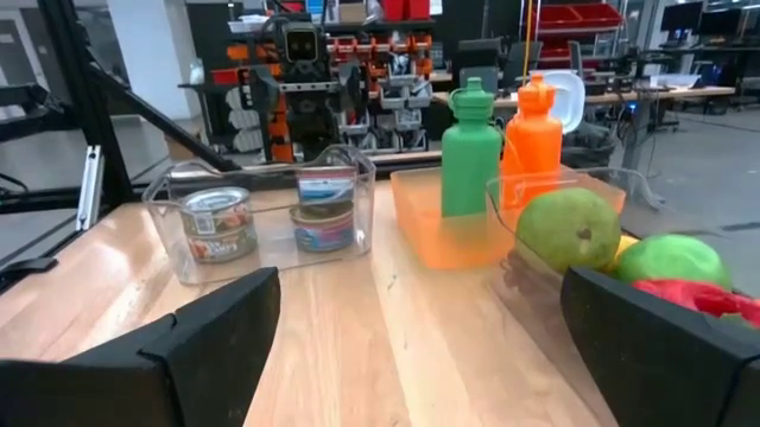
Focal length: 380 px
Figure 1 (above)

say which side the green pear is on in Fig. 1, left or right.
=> right
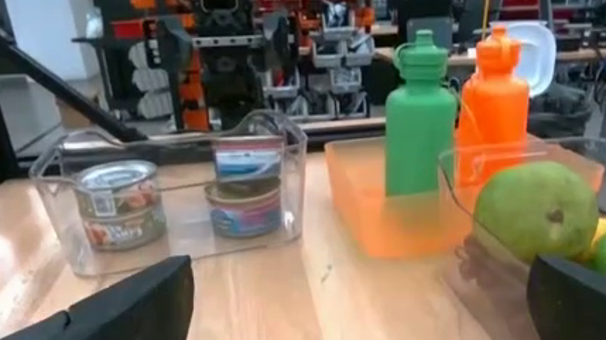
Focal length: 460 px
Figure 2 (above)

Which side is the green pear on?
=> right
